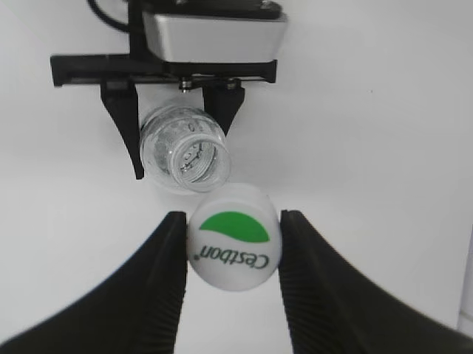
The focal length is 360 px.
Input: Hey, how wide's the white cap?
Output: The width of the white cap is 1.1 inches.
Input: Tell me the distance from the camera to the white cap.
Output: In camera coordinates, the white cap has a depth of 4.3 inches.
